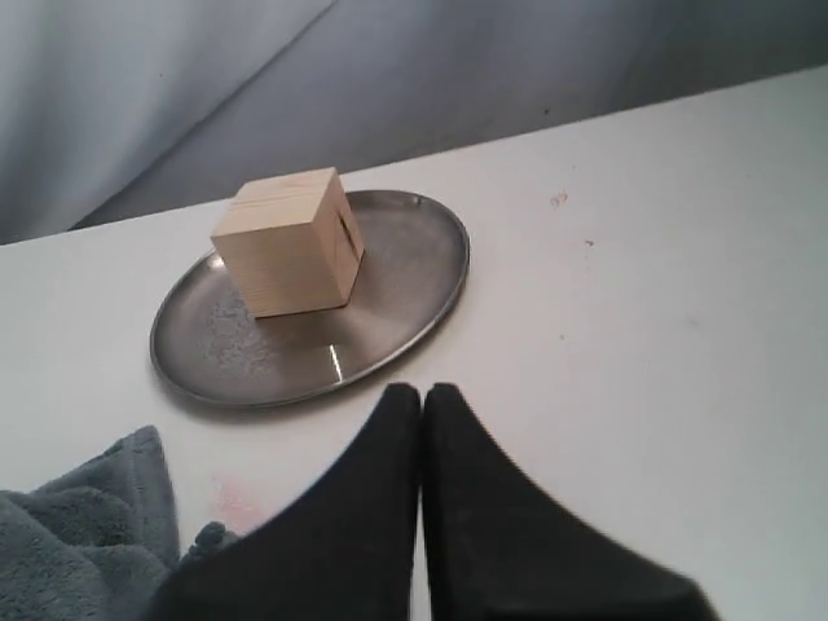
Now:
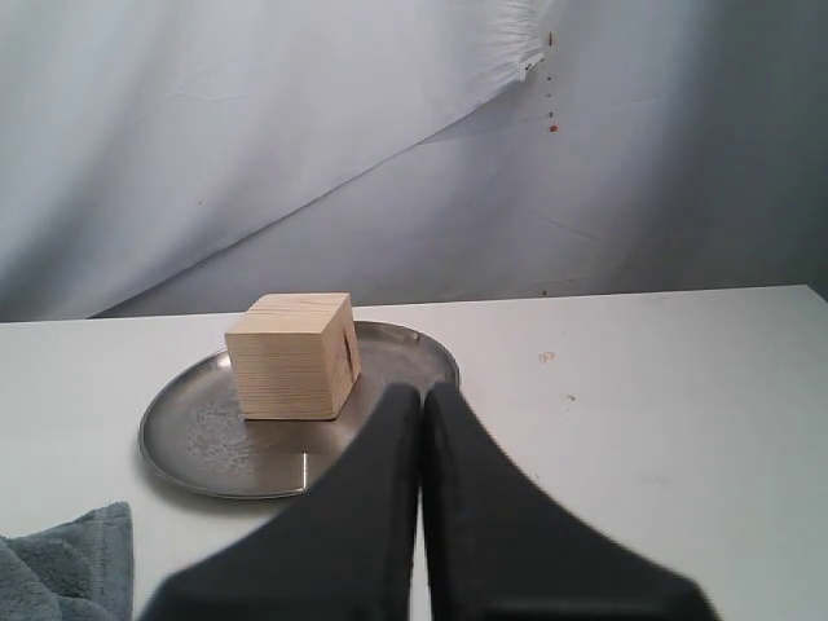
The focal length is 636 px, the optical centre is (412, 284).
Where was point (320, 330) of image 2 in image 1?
[310, 219]
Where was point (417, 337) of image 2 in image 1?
[417, 200]
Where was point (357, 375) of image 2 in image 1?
[362, 253]
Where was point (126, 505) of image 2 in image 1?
[152, 428]
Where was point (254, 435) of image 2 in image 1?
[267, 333]
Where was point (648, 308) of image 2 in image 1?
[667, 122]
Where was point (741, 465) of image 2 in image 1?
[779, 293]
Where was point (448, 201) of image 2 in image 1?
[431, 27]
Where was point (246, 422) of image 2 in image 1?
[257, 321]
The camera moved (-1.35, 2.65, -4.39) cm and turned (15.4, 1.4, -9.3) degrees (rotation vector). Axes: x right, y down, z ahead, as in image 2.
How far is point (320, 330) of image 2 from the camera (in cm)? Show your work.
Same point in image 1: (310, 219)
Lens distortion: small
With the camera's turn undone = (310, 219) rotated by (-15.4, -1.4, 9.3) degrees = (291, 373)
Shift in y = 373 - 330 = 43 px
Pixels from centre = 373 - 284 = 89 px
Depth = (focal length * move down - pixels from centre * move ahead) / shift = (636 * 2.65 - 89 * (-4.39)) / 43 = (1685.4 - (-390.71)) / 43 = 2076.11 / 43 = 48.3 cm
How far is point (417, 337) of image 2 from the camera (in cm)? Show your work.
Same point in image 1: (417, 200)
Lens distortion: small
With the camera's turn undone = (417, 200) rotated by (-15.4, -1.4, 9.3) degrees = (401, 372)
Shift in y = 372 - 337 = 35 px
Pixels from centre = 372 - 284 = 88 px
Depth = (focal length * move down - pixels from centre * move ahead) / shift = (636 * 2.65 - 88 * (-4.39)) / 35 = (1685.4 - (-386.32)) / 35 = 2071.72 / 35 = 59.2 cm
